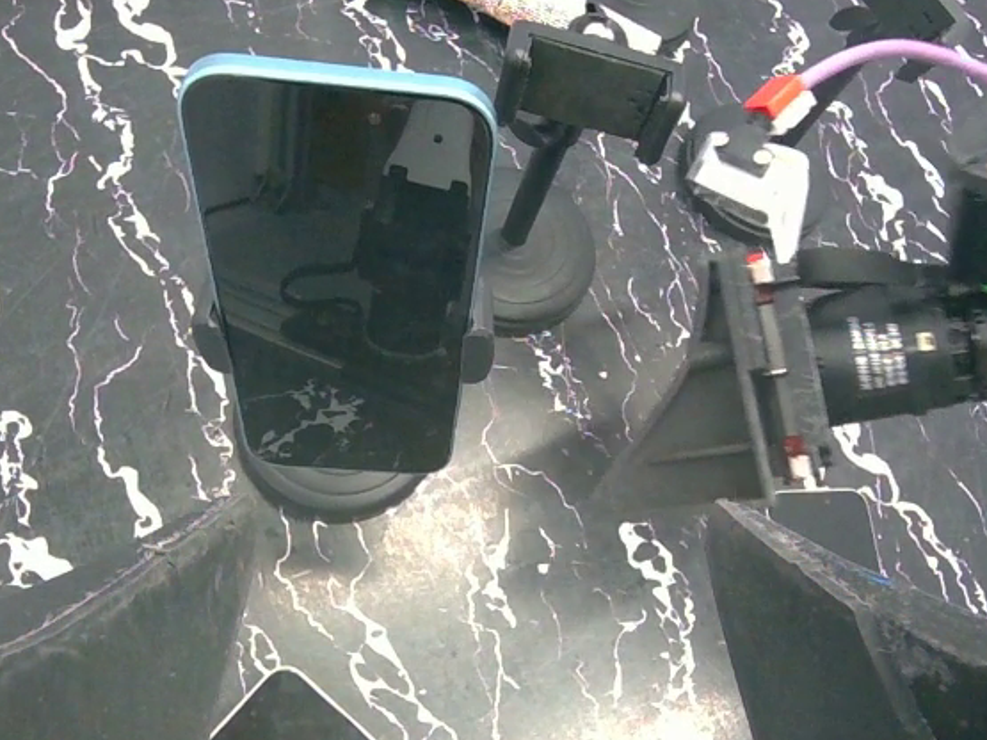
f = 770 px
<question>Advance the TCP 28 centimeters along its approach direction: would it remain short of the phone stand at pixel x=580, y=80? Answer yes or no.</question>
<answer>No.</answer>
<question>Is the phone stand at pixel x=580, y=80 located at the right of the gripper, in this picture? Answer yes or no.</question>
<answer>Yes.</answer>
